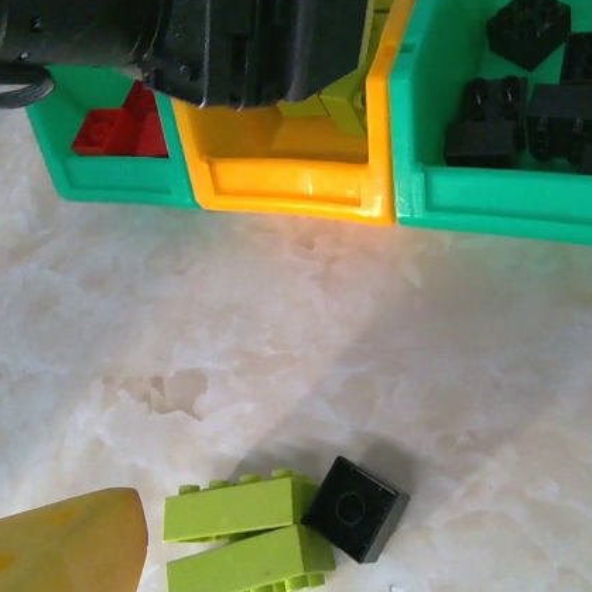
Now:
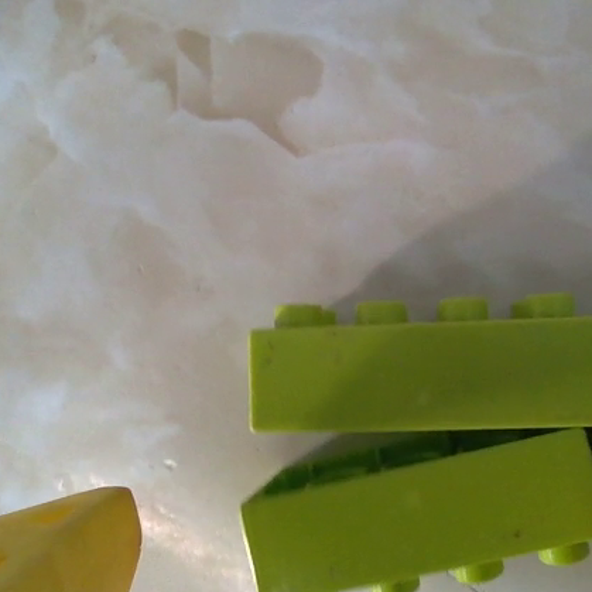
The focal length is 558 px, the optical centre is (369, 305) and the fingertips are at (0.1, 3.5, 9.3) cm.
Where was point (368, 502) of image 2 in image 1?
[210, 562]
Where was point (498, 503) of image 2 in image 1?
[259, 559]
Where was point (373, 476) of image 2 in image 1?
[216, 550]
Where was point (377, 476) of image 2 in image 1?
[217, 550]
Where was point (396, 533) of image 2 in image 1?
[221, 574]
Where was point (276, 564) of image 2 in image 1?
[177, 589]
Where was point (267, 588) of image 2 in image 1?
out of view
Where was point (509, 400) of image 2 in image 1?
[258, 515]
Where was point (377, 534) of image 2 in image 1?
[213, 575]
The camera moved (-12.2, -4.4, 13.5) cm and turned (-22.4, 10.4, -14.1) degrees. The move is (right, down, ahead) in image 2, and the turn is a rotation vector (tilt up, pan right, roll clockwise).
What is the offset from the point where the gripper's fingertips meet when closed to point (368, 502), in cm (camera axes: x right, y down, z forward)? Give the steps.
Same point in image 1: (210, 562)
Lens distortion: small
Without the rotation = (210, 562) rotated by (22.4, -10.4, 14.1) degrees = (79, 282)
Disparity in x = 79 - 368 = -289 px
Pixels from centre = 79 - 369 = -290 px
Depth = (focal length * move right - pixels from centre * move ahead) / disparity = (558 * (-12.2) - (-290) * 13.5) / (-289) = (-6807.6 - (-3915)) / (-289) = -2892.6 / (-289) = 10.0 cm
Right of the camera = (x - centre x) * depth / focal length = (368 - 369) * 10.0 / 558 = 0.0 cm
Down from the camera = (y - centre y) * depth / focal length = (502 - 305) * 10.0 / 558 = 3.5 cm
From the fingertips = (right, down, depth) - fingertips = (0.0, 3.5, 10.0) - (0.1, 3.5, 9.3) = (-0.1, 0.0, 0.7) cm
Between the fingers? maybe
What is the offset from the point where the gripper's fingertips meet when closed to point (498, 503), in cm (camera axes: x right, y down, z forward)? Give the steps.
Same point in image 1: (259, 559)
Lens distortion: small
Without the rotation = (259, 559) rotated by (22.4, -10.4, 14.1) degrees = (131, 289)
Disparity in x = 131 - 498 = -367 px
Pixels from centre = 131 - 369 = -238 px
Depth = (focal length * move right - pixels from centre * move ahead) / disparity = (558 * (-12.2) - (-238) * 13.5) / (-367) = (-6807.6 - (-3213)) / (-367) = -3594.6 / (-367) = 9.8 cm
Right of the camera = (x - centre x) * depth / focal length = (498 - 369) * 9.8 / 558 = 2.3 cm
Down from the camera = (y - centre y) * depth / focal length = (503 - 305) * 9.8 / 558 = 3.5 cm
From the fingertips = (right, down, depth) - fingertips = (2.3, 3.5, 9.8) - (0.1, 3.5, 9.3) = (2.2, 0.0, 0.5) cm
Between the fingers? maybe
